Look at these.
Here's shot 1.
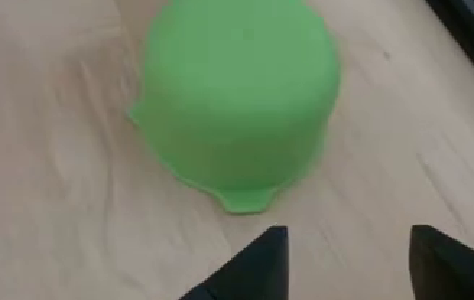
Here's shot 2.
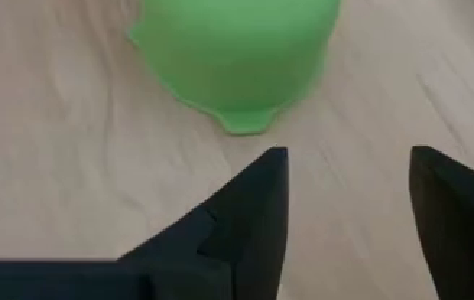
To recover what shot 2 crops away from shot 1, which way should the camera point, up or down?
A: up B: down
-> A: up
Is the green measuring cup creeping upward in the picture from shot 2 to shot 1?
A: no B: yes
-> A: no
